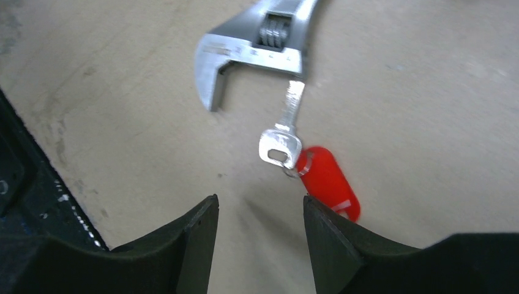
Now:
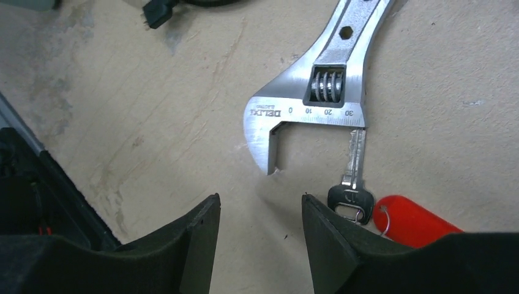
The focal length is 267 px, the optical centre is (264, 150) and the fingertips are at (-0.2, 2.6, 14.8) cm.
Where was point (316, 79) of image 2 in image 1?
[266, 25]
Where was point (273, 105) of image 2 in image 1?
[224, 44]
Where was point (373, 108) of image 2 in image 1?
[312, 61]
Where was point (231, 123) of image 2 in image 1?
[185, 62]
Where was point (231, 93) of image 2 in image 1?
[190, 32]
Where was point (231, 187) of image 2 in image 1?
[175, 125]
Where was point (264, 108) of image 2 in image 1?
[216, 46]
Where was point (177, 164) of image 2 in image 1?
[127, 98]
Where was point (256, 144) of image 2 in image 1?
[203, 81]
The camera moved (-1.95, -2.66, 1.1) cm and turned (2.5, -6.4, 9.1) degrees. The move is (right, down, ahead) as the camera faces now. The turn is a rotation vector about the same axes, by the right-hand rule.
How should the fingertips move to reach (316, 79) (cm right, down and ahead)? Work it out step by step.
In image 1: (266, 25)
Lens distortion: small
Without the rotation = (266, 25) rotated by (-2.5, 6.4, -9.1) degrees = (277, 37)
Parallax in y = 37 − 79 = -42 px
Pixels from centre = 37 − 150 = -113 px
Depth = (focal length × move down − pixels from centre × move ahead) ÷ parallax = (267 × (-2.66) − (-113) × 1.1) ÷ (-42) = (-710.22 − (-124.3)) ÷ (-42) = -585.92 ÷ (-42) = 14.0 cm
Right of the camera = (x − centre x) × depth ÷ focal length = (316 − 264) × 14.0 ÷ 267 = 2.7 cm
Down from the camera = (y − centre y) × depth ÷ focal length = (79 − 150) × 14.0 ÷ 267 = -3.7 cm
Offset = (right, down, depth) − fingertips = (2.7, -3.7, 14.0) − (-0.2, 2.6, 14.8) = (2.9, -6.3, -0.8) cm
Would the fingertips close on that exact spot? no
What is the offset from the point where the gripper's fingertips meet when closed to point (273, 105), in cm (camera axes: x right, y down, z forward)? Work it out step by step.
In image 1: (224, 44)
Lens distortion: small
Without the rotation = (224, 44) rotated by (-2.5, 6.4, -9.1) degrees = (240, 64)
Parallax in y = 64 − 105 = -41 px
Pixels from centre = 64 − 150 = -86 px
Depth = (focal length × move down − pixels from centre × move ahead) ÷ parallax = (267 × (-2.66) − (-86) × 1.1) ÷ (-41) = (-710.22 − (-94.6)) ÷ (-41) = -615.62 ÷ (-41) = 15.0 cm
Right of the camera = (x − centre x) × depth ÷ focal length = (273 − 264) × 15.0 ÷ 267 = 0.5 cm
Down from the camera = (y − centre y) × depth ÷ focal length = (105 − 150) × 15.0 ÷ 267 = -2.5 cm
Offset = (right, down, depth) − fingertips = (0.5, -2.5, 15.0) − (-0.2, 2.6, 14.8) = (0.7, -5.1, 0.2) cm
Would the fingertips close on that exact spot? no
